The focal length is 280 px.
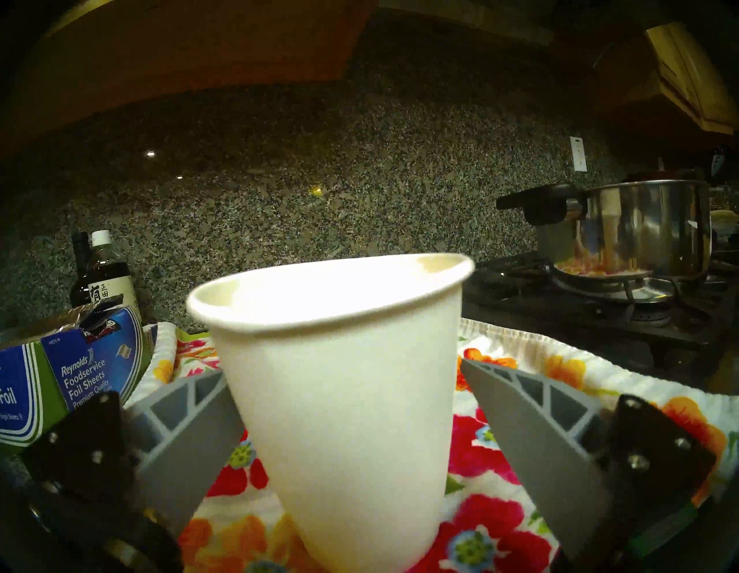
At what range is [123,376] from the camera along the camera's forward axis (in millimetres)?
224

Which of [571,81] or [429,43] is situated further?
[571,81]

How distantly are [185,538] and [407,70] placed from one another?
31.22 inches

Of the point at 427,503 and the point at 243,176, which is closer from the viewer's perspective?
the point at 427,503

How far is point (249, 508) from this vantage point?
0.390 ft

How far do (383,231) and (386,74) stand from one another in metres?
0.35

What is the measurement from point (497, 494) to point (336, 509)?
0.274 ft

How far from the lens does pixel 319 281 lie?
117 millimetres

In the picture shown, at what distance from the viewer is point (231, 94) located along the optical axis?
18.68 inches

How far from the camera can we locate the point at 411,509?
73 millimetres

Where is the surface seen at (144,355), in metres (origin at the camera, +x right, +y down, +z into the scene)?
(-0.241, 0.072, 0.269)

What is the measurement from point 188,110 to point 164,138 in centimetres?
6.8

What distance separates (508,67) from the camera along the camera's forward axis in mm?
668

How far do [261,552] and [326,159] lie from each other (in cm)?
58.4

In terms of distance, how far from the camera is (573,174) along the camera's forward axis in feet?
2.60

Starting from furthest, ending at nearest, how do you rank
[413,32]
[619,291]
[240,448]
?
[413,32] > [619,291] > [240,448]

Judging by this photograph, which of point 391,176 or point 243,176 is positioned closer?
point 243,176

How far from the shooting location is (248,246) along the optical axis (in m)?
0.52

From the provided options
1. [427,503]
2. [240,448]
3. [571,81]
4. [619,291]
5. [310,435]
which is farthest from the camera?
[571,81]

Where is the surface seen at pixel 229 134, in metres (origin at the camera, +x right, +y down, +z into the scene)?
(-0.260, -0.287, 0.484)

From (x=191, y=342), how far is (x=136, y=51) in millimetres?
464

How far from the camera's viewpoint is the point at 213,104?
1.532 ft

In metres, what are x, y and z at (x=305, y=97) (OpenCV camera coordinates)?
(-0.126, -0.380, 0.520)
